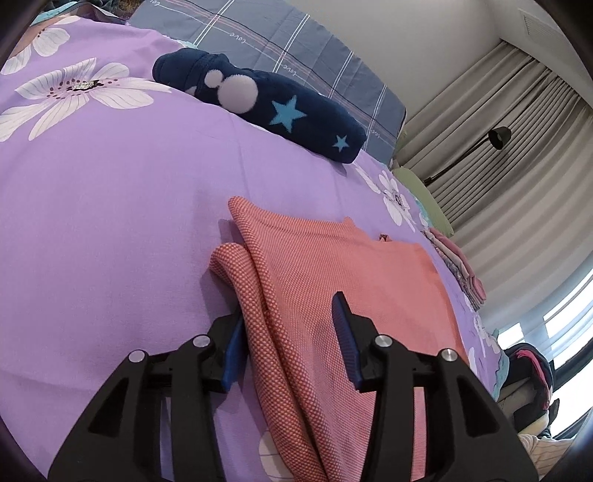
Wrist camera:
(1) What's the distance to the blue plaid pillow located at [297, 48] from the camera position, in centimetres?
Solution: 68.2 cm
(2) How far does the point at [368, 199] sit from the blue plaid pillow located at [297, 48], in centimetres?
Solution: 79.1 cm
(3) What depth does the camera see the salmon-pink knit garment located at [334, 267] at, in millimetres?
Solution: 168 mm
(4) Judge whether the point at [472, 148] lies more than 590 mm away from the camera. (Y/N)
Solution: Y
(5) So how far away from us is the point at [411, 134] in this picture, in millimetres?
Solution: 1444 mm
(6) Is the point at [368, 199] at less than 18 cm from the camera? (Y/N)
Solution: N
